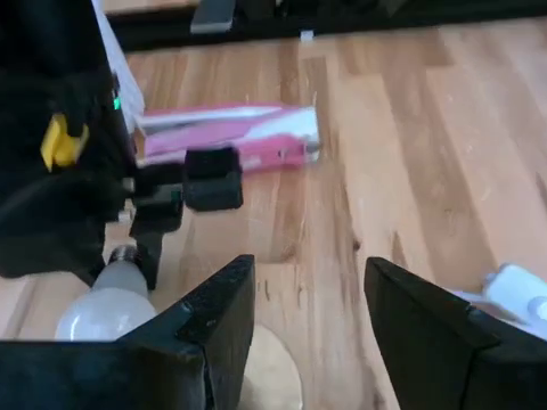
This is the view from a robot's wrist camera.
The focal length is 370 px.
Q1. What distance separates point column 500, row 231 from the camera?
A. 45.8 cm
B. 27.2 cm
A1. B

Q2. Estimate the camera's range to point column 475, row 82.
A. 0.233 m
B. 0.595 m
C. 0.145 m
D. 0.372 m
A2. D

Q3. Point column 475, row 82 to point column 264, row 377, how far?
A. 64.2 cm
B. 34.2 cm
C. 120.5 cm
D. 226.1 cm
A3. B

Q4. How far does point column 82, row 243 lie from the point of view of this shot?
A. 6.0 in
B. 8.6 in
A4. A

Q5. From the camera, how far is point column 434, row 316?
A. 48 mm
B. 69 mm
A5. B

